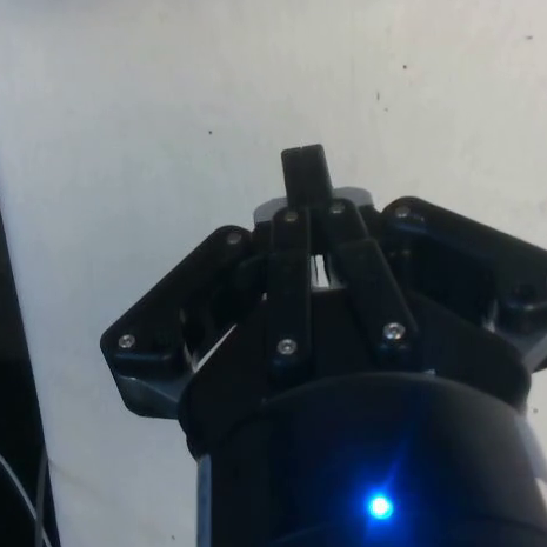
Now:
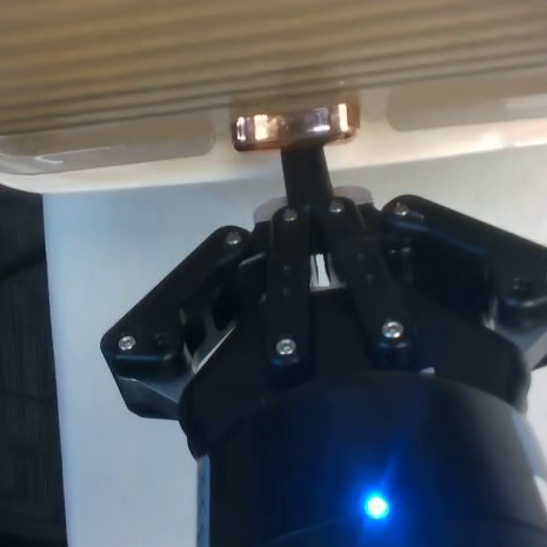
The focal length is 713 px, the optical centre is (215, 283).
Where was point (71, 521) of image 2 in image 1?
[19, 290]
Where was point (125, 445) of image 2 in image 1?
[60, 214]
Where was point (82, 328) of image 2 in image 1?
[5, 99]
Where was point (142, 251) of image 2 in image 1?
[53, 11]
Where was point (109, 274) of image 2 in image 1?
[24, 39]
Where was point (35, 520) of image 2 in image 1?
[20, 343]
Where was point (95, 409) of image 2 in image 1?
[28, 181]
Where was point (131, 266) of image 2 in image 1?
[43, 29]
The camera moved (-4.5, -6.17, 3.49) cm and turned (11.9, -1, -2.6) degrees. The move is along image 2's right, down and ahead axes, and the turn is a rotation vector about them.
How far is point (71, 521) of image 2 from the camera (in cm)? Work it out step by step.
Same point in image 1: (19, 290)
Lens distortion: small
With the camera's turn undone = (19, 290) rotated by (-11.9, 1, 2.6) degrees = (25, 431)
Disparity in y = 431 - 521 = -90 px
Pixels from centre = 431 - 283 = 148 px
Depth = (focal length * move down - pixels from centre * move ahead) / disparity = (713 * (-6.17) - 148 * 3.49) / (-90) = (-4399.21 - 516.52) / (-90) = -4915.73 / (-90) = 54.6 cm
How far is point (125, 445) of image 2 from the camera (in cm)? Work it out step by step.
Same point in image 1: (60, 214)
Lens distortion: small
With the camera's turn undone = (60, 214) rotated by (-11.9, 1, 2.6) degrees = (73, 356)
Disparity in y = 356 - 445 = -89 px
Pixels from centre = 356 - 283 = 73 px
Depth = (focal length * move down - pixels from centre * move ahead) / disparity = (713 * (-6.17) - 73 * 3.49) / (-89) = (-4399.21 - 254.77) / (-89) = -4653.98 / (-89) = 52.3 cm
